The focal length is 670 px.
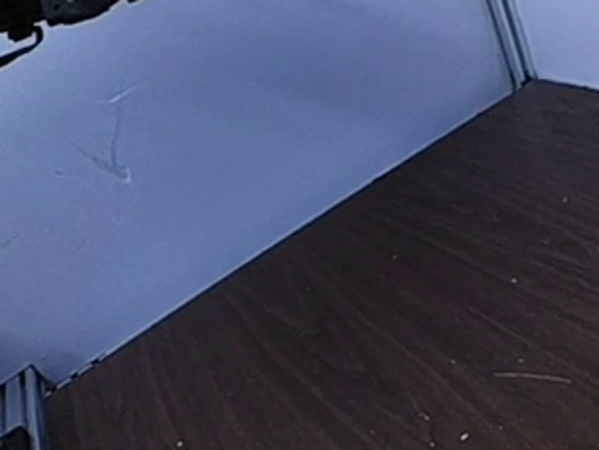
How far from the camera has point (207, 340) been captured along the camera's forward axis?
2.061 ft

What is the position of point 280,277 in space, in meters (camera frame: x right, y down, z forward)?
(-0.019, 0.052, 0.665)

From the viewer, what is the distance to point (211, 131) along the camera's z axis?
0.735m

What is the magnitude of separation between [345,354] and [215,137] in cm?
31.9

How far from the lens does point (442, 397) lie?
17.30 inches

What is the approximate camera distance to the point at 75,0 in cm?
34.0

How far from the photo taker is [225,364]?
58.3 centimetres

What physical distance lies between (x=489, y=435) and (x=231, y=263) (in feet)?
1.483

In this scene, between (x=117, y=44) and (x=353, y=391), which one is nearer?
(x=353, y=391)

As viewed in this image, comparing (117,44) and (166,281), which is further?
(166,281)

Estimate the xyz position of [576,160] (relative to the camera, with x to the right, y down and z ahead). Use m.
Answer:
(0.268, -0.062, 0.608)

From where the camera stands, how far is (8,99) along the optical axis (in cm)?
64.3

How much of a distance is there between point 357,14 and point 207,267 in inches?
13.45

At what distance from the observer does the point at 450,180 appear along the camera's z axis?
0.682 meters

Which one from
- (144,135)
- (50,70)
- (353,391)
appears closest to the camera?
(353,391)

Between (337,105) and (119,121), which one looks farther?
(337,105)

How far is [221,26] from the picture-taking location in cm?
70.3

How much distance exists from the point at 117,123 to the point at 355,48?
28.9 centimetres

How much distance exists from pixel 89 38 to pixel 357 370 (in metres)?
0.427

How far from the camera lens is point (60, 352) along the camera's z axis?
0.738 metres

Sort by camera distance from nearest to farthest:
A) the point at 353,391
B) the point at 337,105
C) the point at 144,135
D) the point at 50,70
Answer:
1. the point at 353,391
2. the point at 50,70
3. the point at 144,135
4. the point at 337,105

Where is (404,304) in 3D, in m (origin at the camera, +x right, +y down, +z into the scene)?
(0.086, 0.066, 0.544)

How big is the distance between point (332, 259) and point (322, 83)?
0.747ft
